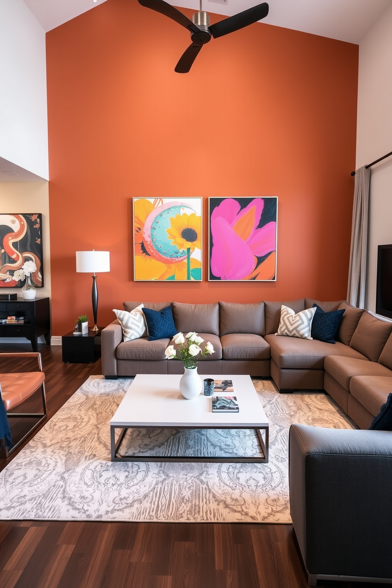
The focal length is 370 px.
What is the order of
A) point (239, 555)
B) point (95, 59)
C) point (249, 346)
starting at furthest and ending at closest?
point (95, 59) → point (249, 346) → point (239, 555)

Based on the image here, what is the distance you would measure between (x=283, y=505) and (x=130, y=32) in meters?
5.86

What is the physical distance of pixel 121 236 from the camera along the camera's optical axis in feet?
17.5

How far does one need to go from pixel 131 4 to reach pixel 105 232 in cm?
313

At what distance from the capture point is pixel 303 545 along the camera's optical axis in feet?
5.17

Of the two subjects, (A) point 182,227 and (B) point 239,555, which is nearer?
(B) point 239,555

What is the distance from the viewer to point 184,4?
4.96m

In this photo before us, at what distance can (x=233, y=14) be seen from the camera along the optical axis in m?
4.98

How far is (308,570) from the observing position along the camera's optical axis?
1542mm

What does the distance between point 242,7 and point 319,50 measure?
1.18 metres

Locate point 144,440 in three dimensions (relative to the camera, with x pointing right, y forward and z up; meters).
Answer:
(-0.40, 2.85, -1.14)

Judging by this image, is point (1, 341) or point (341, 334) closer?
point (341, 334)

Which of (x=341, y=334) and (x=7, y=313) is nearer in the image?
(x=341, y=334)

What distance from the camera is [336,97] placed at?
16.6 ft

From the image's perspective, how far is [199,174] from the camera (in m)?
5.20

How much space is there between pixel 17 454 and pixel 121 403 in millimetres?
808

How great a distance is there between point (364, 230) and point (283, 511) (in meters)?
3.66

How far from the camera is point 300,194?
5.18m

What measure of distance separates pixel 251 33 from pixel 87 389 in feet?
16.8

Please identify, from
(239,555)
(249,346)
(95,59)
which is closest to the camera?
(239,555)

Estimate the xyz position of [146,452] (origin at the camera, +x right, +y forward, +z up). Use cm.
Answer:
(-36, 268, -116)

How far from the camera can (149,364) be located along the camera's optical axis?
4.18 m

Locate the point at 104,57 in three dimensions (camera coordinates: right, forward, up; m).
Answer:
(-1.28, 5.13, 3.33)
